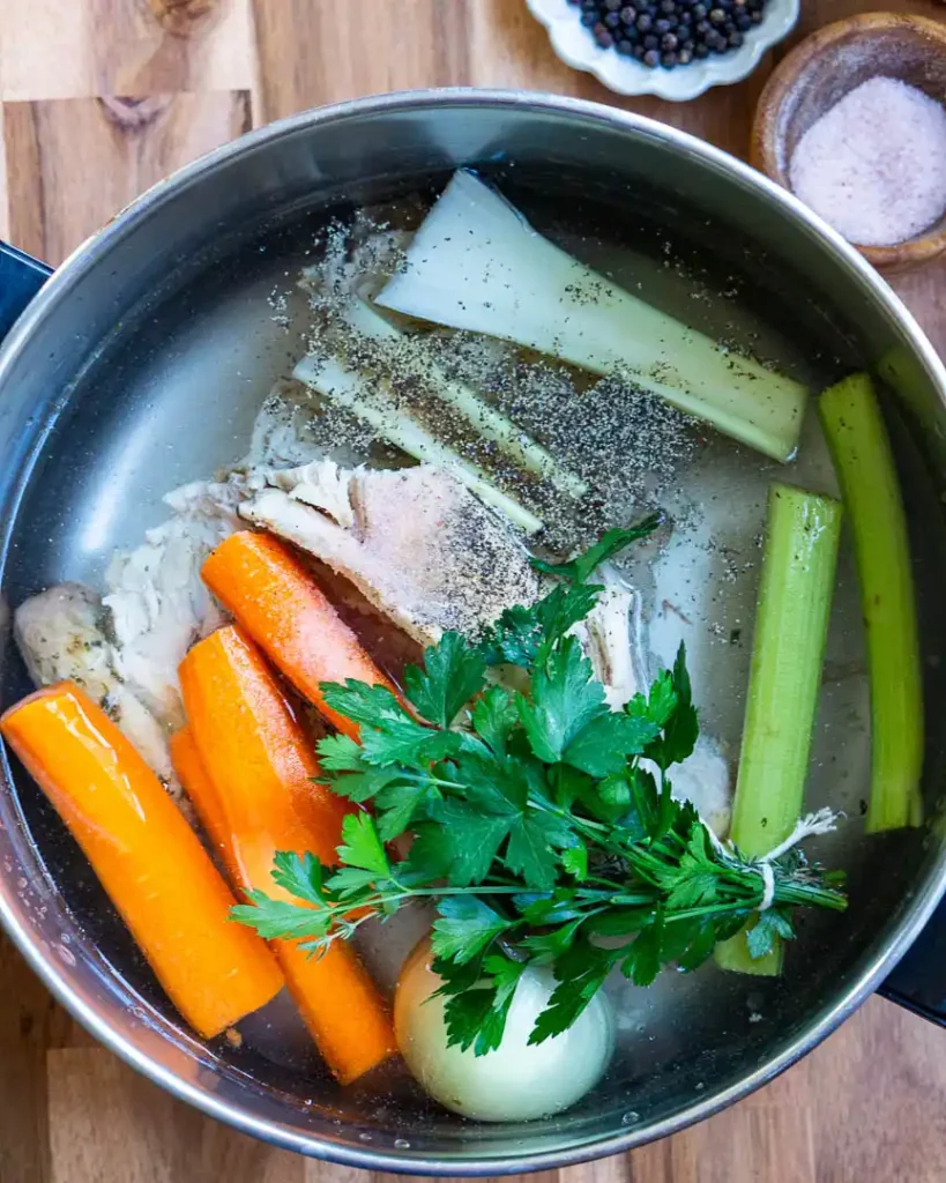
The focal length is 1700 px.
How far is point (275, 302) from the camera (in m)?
0.600
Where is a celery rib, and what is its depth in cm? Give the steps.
Position in the image: (783, 683)
Opposite edges: (744, 971), (807, 495)
Span in the image = √((807 − 744)² + (971 − 495)²) = 480 px
Actual span ≈ 16.0 cm
Depth = focal length × actual span ÷ span in the image = 1700 × 16.0 ÷ 480 = 56.7 cm
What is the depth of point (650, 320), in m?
0.585
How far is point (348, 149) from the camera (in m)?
0.566
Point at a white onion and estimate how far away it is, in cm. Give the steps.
Position in the image: (512, 1062)
Opposite edges: (396, 1028), (602, 1073)
Span in the image = √((602 − 396)² + (1073 − 1028)²) = 211 px
Actual span ≈ 6.7 cm
Depth = focal length × actual span ÷ span in the image = 1700 × 6.7 ÷ 211 = 54.0 cm
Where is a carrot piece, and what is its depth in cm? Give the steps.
Position in the image: (277, 823)
Opposite edges: (209, 638), (362, 1071)
Span in the image = √((362 − 209)² + (1071 − 638)²) = 459 px
Actual span ≈ 15.0 cm
Depth = focal length × actual span ÷ span in the image = 1700 × 15.0 ÷ 459 = 55.6 cm
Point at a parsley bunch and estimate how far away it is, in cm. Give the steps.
Position in the image: (527, 825)
Opposite edges: (322, 782), (834, 882)
Span in the image = √((834 − 322)² + (882 − 782)²) = 522 px
Actual span ≈ 15.5 cm
Depth = focal length × actual span ÷ span in the image = 1700 × 15.5 ÷ 522 = 50.5 cm
